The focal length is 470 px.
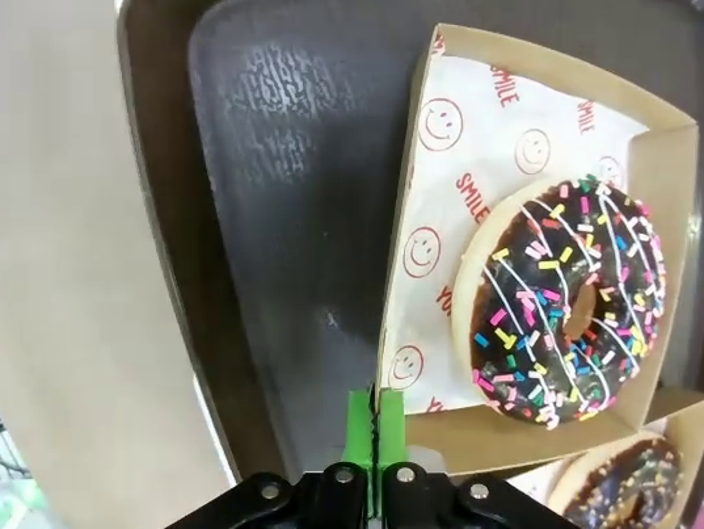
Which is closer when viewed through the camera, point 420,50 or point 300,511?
point 300,511

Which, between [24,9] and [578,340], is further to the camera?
[24,9]

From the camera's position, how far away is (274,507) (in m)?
0.09

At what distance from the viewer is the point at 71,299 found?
0.37 metres

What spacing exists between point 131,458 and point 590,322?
1.473 ft

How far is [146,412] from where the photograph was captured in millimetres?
412

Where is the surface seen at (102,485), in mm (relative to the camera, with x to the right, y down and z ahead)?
(-276, 236, 430)

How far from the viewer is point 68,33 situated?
1.019 ft

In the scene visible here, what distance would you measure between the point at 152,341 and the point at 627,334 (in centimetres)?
37.0

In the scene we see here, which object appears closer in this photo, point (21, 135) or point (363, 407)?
point (363, 407)

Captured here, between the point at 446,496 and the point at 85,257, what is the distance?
37.3 cm

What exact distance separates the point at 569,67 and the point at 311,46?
102 millimetres

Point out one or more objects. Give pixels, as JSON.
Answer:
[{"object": "chocolate sprinkled donut", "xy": [572, 305]}]

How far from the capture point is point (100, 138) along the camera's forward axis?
34.1 centimetres

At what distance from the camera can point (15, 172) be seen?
1.099 ft

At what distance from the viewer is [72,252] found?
0.36 metres

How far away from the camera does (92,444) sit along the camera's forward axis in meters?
0.41

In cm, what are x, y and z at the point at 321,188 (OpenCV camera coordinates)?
(-1.2, -3.1, 19.1)
